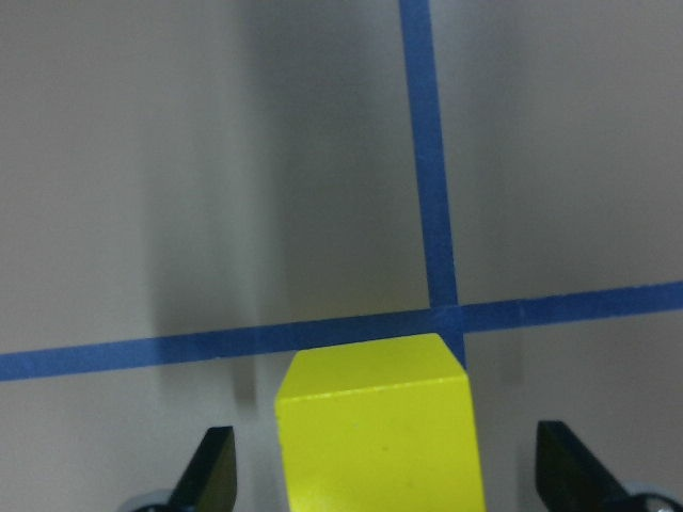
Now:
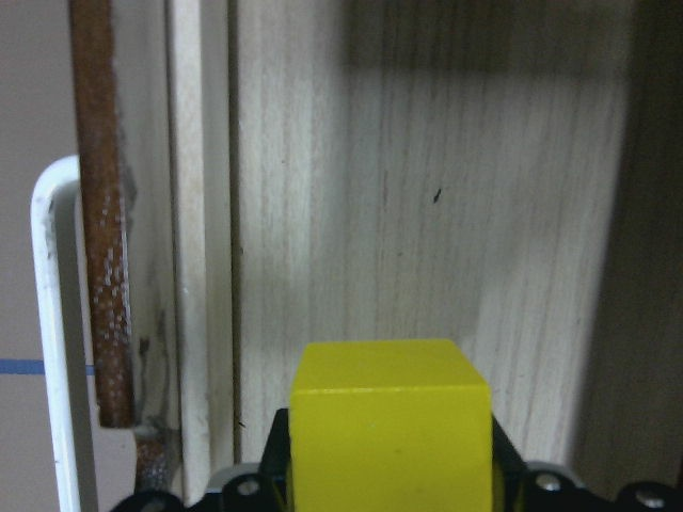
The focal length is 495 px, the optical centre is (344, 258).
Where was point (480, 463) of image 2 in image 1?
moved
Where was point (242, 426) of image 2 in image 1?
out of view
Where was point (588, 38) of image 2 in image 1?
out of view
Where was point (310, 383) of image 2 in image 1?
moved
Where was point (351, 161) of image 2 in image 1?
out of view
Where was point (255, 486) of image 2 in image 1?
on the gripper
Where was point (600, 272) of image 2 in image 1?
out of view
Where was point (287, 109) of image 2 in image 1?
out of view
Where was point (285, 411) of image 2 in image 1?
on the gripper
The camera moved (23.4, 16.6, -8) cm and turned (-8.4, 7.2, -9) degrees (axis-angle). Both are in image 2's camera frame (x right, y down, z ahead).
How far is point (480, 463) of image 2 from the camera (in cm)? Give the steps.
In image 1: it moved, so can't triangulate
Estimated depth ≈ 12.1 cm
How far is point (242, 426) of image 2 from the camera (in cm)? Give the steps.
In image 1: out of view, so can't triangulate
Estimated depth ≈ 19.7 cm
